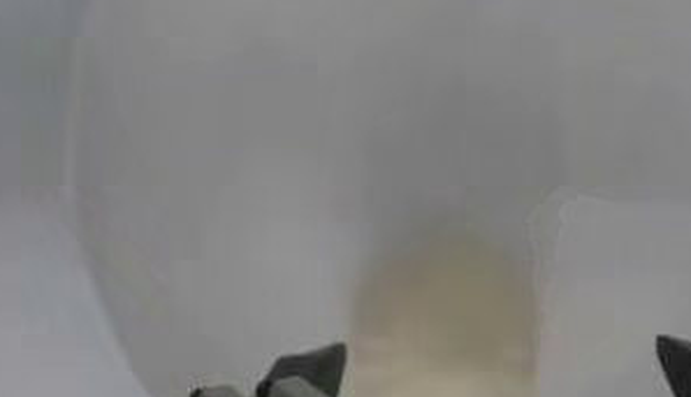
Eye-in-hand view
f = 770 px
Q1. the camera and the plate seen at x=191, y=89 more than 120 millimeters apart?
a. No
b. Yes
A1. b. Yes

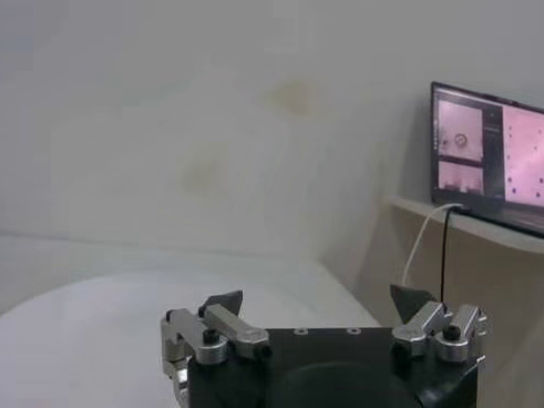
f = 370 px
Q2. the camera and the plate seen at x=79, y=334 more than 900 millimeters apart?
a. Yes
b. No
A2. b. No

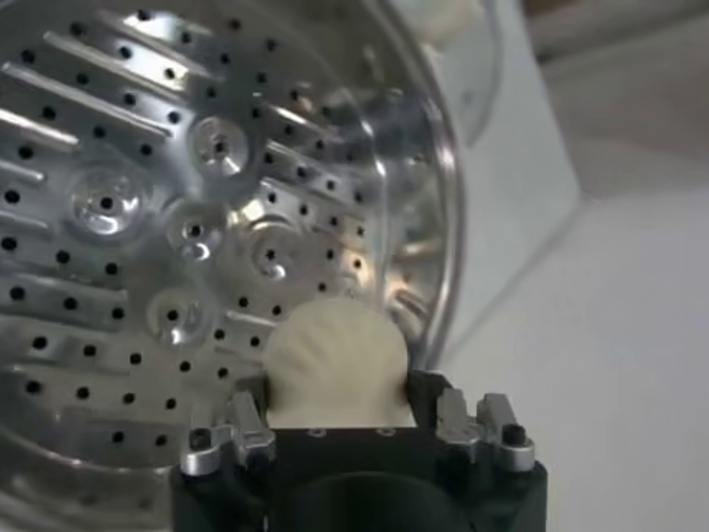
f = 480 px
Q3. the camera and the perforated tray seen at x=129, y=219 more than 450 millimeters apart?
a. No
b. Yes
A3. a. No

